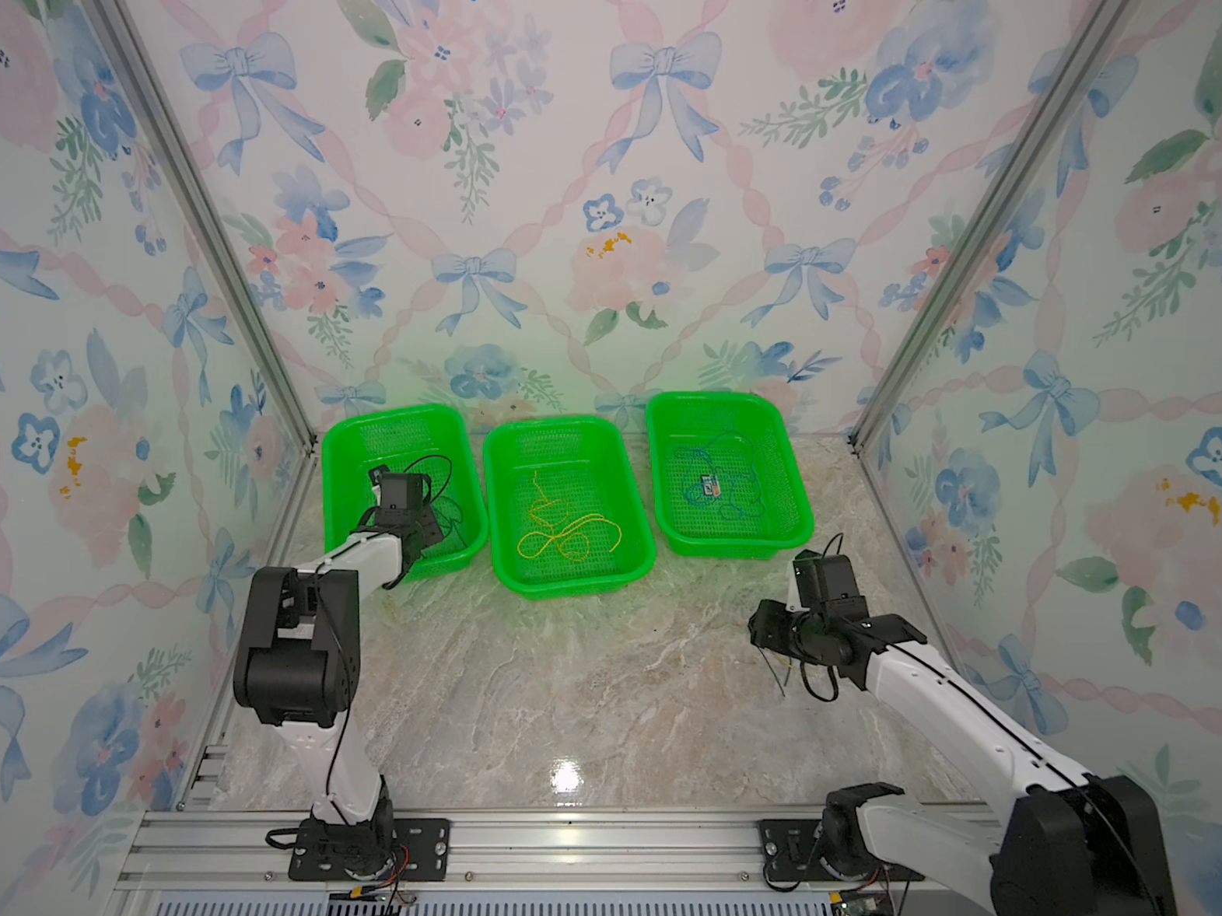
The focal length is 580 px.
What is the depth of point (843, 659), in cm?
61.6
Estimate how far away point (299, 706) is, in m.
0.507
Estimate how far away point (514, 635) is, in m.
0.954
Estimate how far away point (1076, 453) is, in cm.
76.2
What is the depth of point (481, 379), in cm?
116.2
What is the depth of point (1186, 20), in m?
0.634
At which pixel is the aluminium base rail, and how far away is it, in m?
(705, 859), 1.103 m
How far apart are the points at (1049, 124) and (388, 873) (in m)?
1.311
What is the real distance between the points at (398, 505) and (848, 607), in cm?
57.8
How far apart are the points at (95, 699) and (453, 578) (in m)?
0.503
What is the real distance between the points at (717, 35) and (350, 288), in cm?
66.1
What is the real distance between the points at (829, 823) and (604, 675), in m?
0.348
